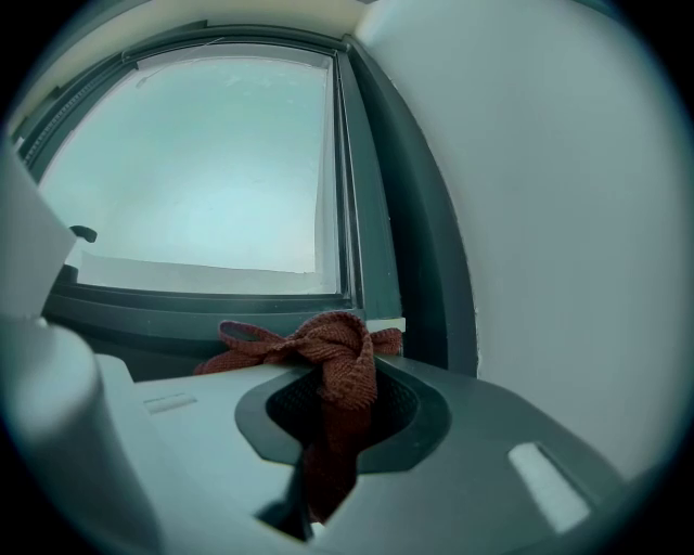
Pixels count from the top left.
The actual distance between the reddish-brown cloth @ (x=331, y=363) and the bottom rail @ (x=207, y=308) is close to 8.4 cm.
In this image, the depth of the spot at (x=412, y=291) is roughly 11.6 cm.
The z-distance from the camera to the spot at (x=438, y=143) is 14.1 cm.
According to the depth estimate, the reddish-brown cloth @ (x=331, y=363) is 8.1 cm from the camera.
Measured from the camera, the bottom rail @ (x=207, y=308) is 8.5 cm away.
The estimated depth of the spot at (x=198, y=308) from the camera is 8.4 cm.
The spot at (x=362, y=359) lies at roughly 8.0 cm from the camera.
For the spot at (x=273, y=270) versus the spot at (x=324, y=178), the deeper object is the spot at (x=324, y=178).
